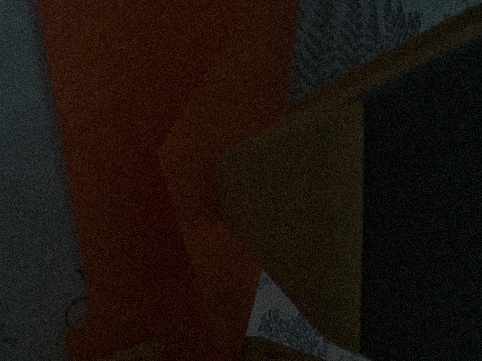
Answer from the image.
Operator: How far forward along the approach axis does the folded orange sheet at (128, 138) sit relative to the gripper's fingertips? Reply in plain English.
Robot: 2.1 cm ahead.
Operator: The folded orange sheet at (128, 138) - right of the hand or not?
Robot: No
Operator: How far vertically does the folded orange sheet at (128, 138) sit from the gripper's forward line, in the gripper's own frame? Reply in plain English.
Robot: Jog 5.1 cm up.
